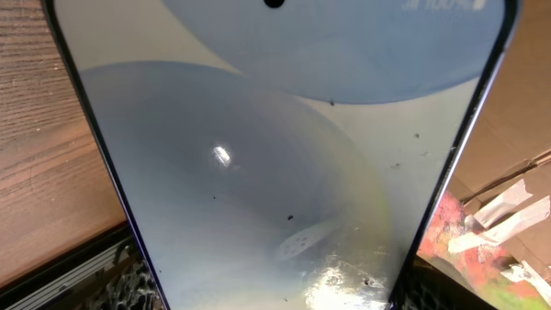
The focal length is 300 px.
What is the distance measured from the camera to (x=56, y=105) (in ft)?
0.506

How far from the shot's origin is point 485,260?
89.5cm

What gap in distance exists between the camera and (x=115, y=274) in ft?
0.239

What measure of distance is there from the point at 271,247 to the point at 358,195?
2.7cm

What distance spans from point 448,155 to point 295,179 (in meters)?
0.032

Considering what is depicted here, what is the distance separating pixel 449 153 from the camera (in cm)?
6.1

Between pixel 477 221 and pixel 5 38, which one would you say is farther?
pixel 477 221

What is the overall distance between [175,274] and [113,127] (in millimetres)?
48

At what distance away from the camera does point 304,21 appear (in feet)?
0.163

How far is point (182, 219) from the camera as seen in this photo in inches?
2.92

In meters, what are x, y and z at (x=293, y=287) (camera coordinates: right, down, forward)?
(0.005, 0.039, 0.087)

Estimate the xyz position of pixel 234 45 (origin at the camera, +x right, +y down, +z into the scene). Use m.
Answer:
(-0.007, -0.019, 0.052)

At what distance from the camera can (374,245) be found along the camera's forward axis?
0.076 metres

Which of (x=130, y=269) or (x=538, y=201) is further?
(x=538, y=201)

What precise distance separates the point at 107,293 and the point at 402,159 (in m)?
0.071

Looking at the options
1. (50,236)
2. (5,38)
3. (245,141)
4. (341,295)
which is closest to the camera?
(245,141)

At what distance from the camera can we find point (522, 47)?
0.674m

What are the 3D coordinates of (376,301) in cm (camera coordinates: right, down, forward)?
(3.1, 4.5, 8.9)

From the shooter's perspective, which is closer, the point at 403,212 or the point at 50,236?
the point at 403,212

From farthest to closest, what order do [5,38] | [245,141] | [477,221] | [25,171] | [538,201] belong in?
[477,221] > [538,201] > [25,171] > [5,38] > [245,141]

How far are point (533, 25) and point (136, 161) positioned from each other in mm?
888

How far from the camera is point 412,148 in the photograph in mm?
61
